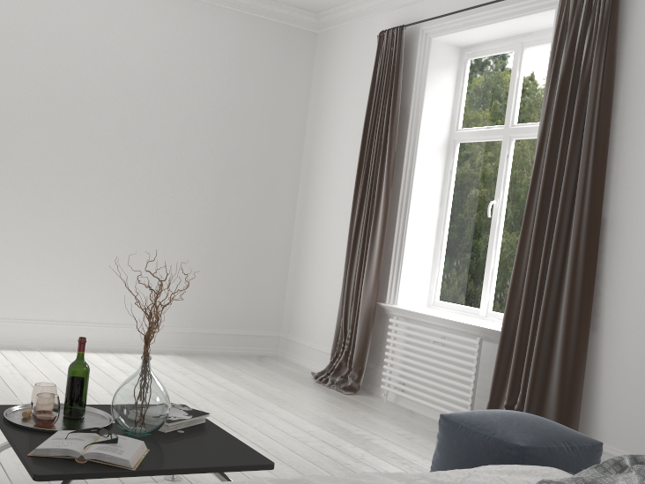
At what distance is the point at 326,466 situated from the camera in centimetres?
377

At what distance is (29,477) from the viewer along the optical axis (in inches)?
120

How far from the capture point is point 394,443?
4.41 meters

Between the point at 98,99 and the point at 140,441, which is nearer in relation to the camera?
the point at 140,441

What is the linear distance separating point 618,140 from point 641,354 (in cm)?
113

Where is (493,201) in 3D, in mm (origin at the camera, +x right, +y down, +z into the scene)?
(1153, -272, 5379)

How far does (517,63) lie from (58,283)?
3.69m

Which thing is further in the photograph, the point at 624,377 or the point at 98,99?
the point at 98,99

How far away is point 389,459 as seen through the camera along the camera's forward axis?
405cm

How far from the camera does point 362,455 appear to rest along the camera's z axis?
4065 millimetres

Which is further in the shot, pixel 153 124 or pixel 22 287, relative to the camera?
pixel 153 124

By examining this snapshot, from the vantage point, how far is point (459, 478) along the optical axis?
2052 millimetres

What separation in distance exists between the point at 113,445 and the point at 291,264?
14.9 feet

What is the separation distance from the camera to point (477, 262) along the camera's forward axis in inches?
218

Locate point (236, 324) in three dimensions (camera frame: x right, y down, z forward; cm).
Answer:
(-75, 72, 674)

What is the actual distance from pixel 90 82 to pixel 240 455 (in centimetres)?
407

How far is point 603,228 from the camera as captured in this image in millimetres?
4285

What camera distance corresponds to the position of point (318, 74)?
690 centimetres

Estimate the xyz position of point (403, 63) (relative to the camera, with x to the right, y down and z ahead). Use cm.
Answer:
(59, -133, 590)

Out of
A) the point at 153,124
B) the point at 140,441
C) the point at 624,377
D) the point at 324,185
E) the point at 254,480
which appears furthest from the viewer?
the point at 324,185

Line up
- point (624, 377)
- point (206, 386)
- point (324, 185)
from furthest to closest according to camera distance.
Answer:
1. point (324, 185)
2. point (206, 386)
3. point (624, 377)

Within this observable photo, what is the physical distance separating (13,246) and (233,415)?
234cm

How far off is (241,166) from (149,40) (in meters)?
1.27
